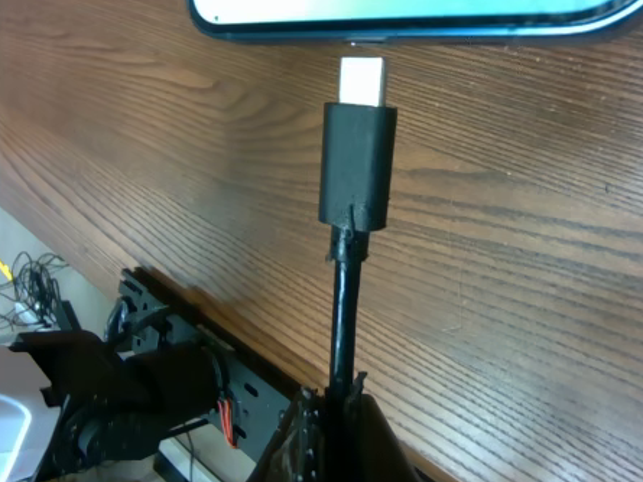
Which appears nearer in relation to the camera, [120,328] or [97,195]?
[120,328]

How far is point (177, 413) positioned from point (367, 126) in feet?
1.055

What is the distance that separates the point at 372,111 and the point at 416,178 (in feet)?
0.765

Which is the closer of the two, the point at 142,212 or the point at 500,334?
the point at 500,334

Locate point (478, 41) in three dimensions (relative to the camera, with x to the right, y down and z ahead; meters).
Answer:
(0.095, -0.120, 0.276)

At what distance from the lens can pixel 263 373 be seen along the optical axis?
37.3cm

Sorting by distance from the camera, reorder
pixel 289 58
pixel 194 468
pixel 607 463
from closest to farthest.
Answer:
1. pixel 607 463
2. pixel 289 58
3. pixel 194 468

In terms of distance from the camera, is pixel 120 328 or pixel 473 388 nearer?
pixel 473 388

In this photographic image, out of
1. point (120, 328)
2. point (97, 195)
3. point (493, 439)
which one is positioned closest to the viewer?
point (493, 439)

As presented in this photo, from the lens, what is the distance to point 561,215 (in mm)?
254

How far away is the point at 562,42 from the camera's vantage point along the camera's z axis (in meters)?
0.249

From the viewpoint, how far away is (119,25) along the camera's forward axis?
0.496 meters

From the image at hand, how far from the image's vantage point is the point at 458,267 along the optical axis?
29.2 cm

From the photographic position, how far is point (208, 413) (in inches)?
15.20

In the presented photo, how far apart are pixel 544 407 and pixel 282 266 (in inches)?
8.37

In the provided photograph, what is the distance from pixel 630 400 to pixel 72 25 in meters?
0.640

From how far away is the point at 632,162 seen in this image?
0.232 metres

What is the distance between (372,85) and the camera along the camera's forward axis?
80 millimetres

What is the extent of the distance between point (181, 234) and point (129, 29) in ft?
0.721

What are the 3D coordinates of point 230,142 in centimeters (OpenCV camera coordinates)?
(-7.7, -8.5, 40.8)

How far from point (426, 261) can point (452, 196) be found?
0.046 m

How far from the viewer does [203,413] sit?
0.373m

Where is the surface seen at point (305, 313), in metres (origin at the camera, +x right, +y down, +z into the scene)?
(-0.012, 0.057, 0.369)
